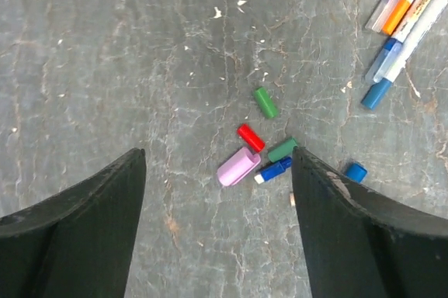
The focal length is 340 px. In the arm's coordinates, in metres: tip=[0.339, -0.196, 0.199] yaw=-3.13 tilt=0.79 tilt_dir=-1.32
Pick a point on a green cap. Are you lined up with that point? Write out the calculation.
Green cap: pixel (282, 150)
Where the gripper would land if lowered vertically: (263, 110)
Gap right in the image ≈ 0.018 m
Gap up in the image ≈ -0.039 m
Image right, in the arm's axes = (cos(yaw), sin(yaw)) = (cos(-3.13), sin(-3.13)) = (-1.000, -0.012)
Image up, in the arm's axes = (-sin(yaw), cos(yaw)) = (0.012, -1.000)
Move = gap right · image right + gap up · image up = 0.018 · (-1.000, -0.012) + (-0.039) · (0.012, -1.000) = (-0.018, 0.039) m
Goal = tip + move = (0.339, -0.196) + (-0.018, 0.039) = (0.321, -0.157) m
Length of the move = √((-0.018)² + 0.039²) = 0.043 m
Lined up (within 0.02 m)? 0.043 ≥ 0.02, so no
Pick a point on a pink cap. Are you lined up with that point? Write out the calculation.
Pink cap: pixel (237, 166)
Where the gripper would land if lowered vertically: (263, 110)
Gap right in the image ≈ -0.024 m
Gap up in the image ≈ -0.054 m
Image right, in the arm's axes = (cos(yaw), sin(yaw)) = (cos(-3.13), sin(-3.13)) = (-1.000, -0.012)
Image up, in the arm's axes = (-sin(yaw), cos(yaw)) = (0.012, -1.000)
Move = gap right · image right + gap up · image up = -0.024 · (-1.000, -0.012) + (-0.054) · (0.012, -1.000) = (0.023, 0.054) m
Goal = tip + move = (0.339, -0.196) + (0.023, 0.054) = (0.362, -0.142) m
Length of the move = √(0.023² + 0.054²) = 0.059 m
Lined up (within 0.02 m)? 0.059 ≥ 0.02, so no
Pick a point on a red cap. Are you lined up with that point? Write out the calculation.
Red cap: pixel (249, 136)
Where the gripper would land if lowered vertically: (263, 110)
Gap right in the image ≈ -0.014 m
Gap up in the image ≈ -0.027 m
Image right, in the arm's axes = (cos(yaw), sin(yaw)) = (cos(-3.13), sin(-3.13)) = (-1.000, -0.012)
Image up, in the arm's axes = (-sin(yaw), cos(yaw)) = (0.012, -1.000)
Move = gap right · image right + gap up · image up = -0.014 · (-1.000, -0.012) + (-0.027) · (0.012, -1.000) = (0.014, 0.027) m
Goal = tip + move = (0.339, -0.196) + (0.014, 0.027) = (0.353, -0.169) m
Length of the move = √(0.014² + 0.027²) = 0.030 m
Lined up (within 0.02 m)? 0.030 ≥ 0.02, so no
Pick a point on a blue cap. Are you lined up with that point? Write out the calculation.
Blue cap: pixel (273, 170)
Where the gripper would land if lowered vertically: (263, 110)
Gap right in the image ≈ 0.010 m
Gap up in the image ≈ -0.059 m
Image right, in the arm's axes = (cos(yaw), sin(yaw)) = (cos(-3.13), sin(-3.13)) = (-1.000, -0.012)
Image up, in the arm's axes = (-sin(yaw), cos(yaw)) = (0.012, -1.000)
Move = gap right · image right + gap up · image up = 0.010 · (-1.000, -0.012) + (-0.059) · (0.012, -1.000) = (-0.011, 0.059) m
Goal = tip + move = (0.339, -0.196) + (-0.011, 0.059) = (0.328, -0.137) m
Length of the move = √((-0.011)² + 0.059²) = 0.060 m
Lined up (within 0.02 m)? 0.060 ≥ 0.02, so no
